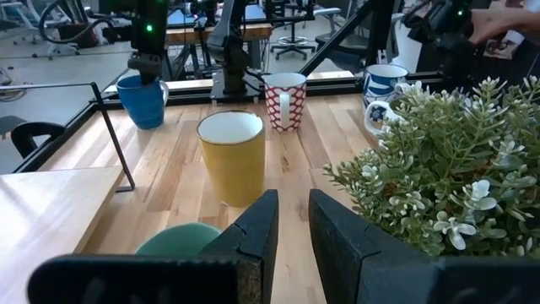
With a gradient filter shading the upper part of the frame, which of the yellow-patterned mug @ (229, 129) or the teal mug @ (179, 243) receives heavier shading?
The yellow-patterned mug
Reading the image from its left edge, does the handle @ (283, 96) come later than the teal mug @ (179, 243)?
Yes
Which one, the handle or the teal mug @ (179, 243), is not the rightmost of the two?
The teal mug
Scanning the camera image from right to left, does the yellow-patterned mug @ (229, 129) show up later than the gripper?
Yes
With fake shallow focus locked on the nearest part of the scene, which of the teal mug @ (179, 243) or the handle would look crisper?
The teal mug
